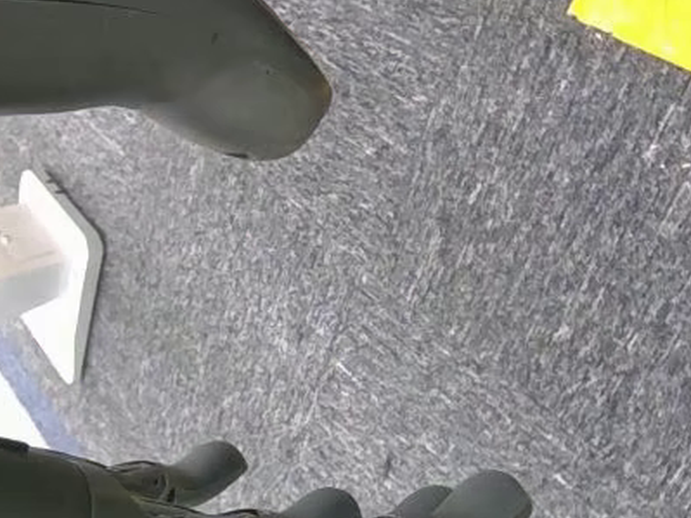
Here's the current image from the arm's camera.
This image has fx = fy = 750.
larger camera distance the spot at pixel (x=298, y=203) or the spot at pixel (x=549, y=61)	the spot at pixel (x=298, y=203)
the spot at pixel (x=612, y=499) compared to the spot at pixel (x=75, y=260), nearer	the spot at pixel (x=612, y=499)
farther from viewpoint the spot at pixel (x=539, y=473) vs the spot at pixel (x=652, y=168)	the spot at pixel (x=539, y=473)
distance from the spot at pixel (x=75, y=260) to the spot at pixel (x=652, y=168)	1093 mm
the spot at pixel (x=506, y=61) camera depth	763 mm
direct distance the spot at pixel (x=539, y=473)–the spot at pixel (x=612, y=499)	78 mm
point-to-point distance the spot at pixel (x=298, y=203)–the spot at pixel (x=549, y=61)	388 mm
